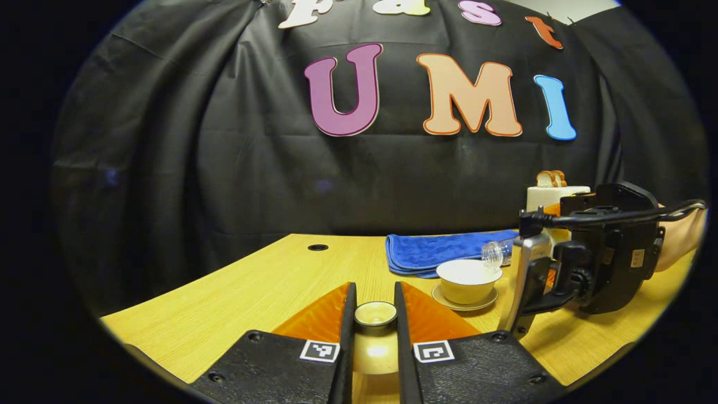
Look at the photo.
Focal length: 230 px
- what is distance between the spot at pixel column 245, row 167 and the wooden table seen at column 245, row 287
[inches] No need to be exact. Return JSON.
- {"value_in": 18}
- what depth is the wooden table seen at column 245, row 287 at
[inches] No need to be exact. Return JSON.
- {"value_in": 12}
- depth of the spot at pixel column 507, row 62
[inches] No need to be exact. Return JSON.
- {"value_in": 20}
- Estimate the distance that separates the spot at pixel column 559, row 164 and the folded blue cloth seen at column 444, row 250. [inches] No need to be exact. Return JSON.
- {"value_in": 24}
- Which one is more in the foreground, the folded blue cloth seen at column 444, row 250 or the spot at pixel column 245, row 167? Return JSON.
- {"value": "folded blue cloth seen at column 444, row 250"}
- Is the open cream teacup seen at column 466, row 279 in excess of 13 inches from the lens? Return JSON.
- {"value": false}
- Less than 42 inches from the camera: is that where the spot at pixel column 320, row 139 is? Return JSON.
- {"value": true}
